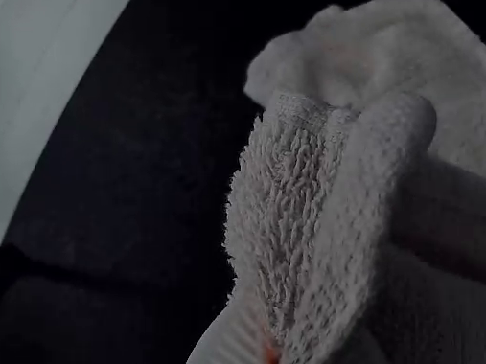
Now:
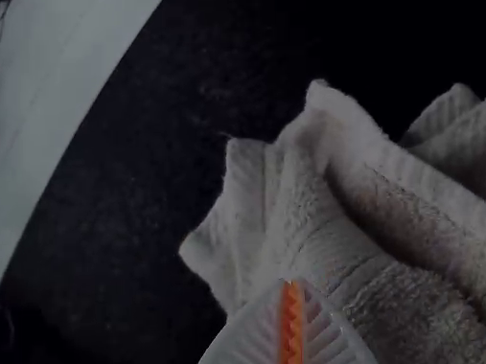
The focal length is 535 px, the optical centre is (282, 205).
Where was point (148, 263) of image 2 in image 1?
[132, 183]
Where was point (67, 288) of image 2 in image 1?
[62, 228]
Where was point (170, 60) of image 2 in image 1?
[141, 40]
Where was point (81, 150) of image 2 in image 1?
[69, 122]
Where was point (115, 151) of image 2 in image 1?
[100, 113]
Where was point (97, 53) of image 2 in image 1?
[75, 52]
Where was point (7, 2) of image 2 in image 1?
out of view
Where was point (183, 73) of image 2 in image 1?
[152, 46]
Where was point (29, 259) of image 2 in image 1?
[25, 220]
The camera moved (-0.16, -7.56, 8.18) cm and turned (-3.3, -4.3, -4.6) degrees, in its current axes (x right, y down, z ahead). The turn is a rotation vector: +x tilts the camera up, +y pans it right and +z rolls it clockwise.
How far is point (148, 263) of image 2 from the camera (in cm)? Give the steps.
Same point in image 1: (132, 183)
Lens distortion: too large to triangulate
Depth ~ 28.4 cm
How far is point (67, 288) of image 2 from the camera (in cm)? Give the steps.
Same point in image 1: (62, 228)
Lens distortion: too large to triangulate
Depth ~ 33.9 cm
